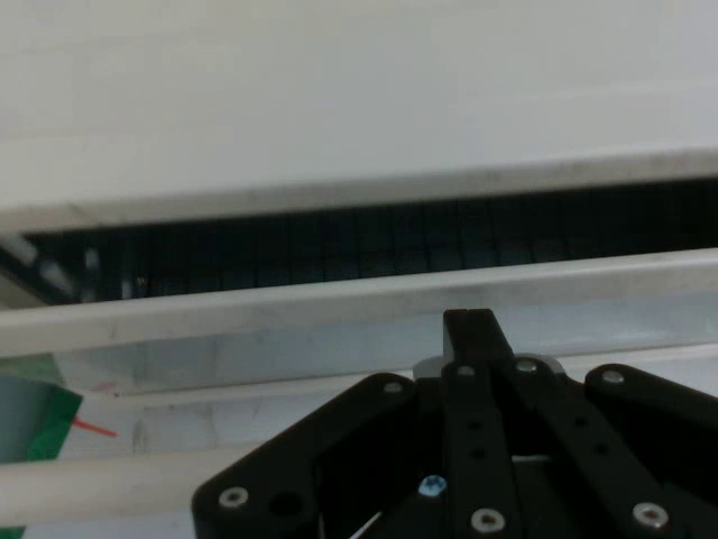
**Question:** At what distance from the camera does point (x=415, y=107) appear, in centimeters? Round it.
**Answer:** 22 cm

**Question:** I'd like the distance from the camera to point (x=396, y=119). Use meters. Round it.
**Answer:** 0.22 m

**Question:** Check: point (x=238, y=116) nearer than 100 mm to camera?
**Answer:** no

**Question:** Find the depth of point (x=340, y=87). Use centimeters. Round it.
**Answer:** 23 cm

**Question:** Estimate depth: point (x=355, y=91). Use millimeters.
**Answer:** 227 mm

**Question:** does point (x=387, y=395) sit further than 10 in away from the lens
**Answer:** no

